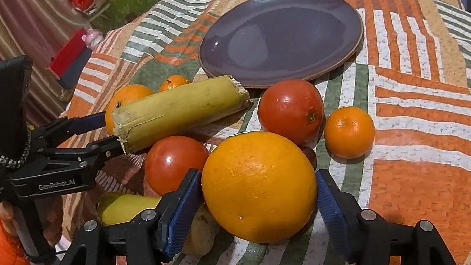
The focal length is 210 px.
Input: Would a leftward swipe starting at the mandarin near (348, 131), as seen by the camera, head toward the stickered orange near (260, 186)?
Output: yes
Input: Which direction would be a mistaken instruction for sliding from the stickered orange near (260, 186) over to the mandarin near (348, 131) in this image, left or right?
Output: left
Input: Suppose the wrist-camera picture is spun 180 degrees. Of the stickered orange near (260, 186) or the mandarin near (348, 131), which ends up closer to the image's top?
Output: the stickered orange
